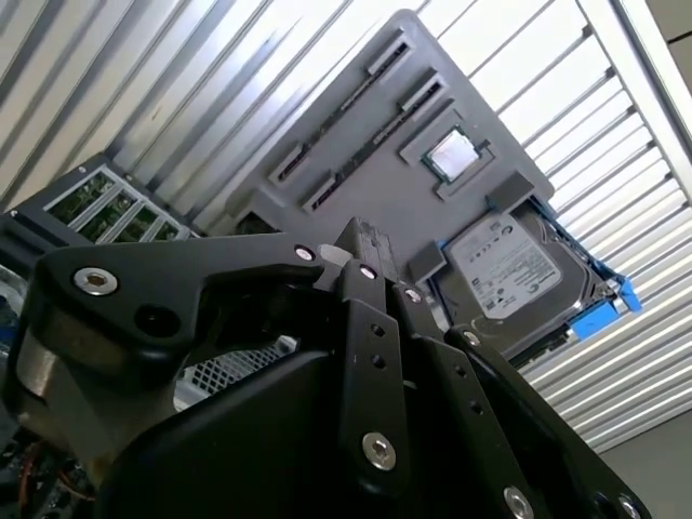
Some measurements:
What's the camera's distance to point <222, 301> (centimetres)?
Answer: Around 9.4 cm
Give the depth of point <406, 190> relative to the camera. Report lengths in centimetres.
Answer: Around 37.1 cm
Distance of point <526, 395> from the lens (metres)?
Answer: Around 0.103 m
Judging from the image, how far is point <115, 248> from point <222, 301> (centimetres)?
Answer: Around 2.5 cm
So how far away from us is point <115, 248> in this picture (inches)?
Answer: Around 3.1 in
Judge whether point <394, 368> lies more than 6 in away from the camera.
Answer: No
